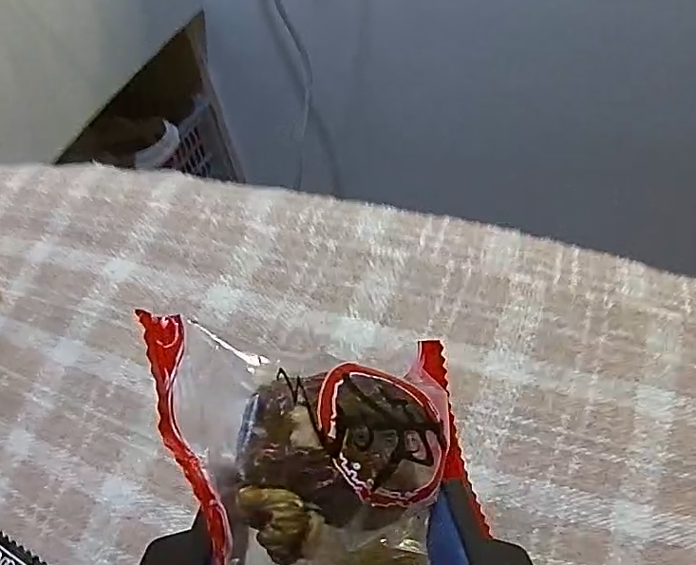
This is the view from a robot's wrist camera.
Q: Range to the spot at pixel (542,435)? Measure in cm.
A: ~16.3cm
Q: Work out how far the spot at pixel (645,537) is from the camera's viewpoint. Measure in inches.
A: ~5.5in
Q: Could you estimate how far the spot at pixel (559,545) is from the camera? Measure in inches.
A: ~5.6in
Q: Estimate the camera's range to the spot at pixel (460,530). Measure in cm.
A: ~9.2cm
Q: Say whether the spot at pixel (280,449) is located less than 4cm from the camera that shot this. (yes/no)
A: no
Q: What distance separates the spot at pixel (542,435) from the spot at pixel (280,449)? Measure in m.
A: ~0.093m
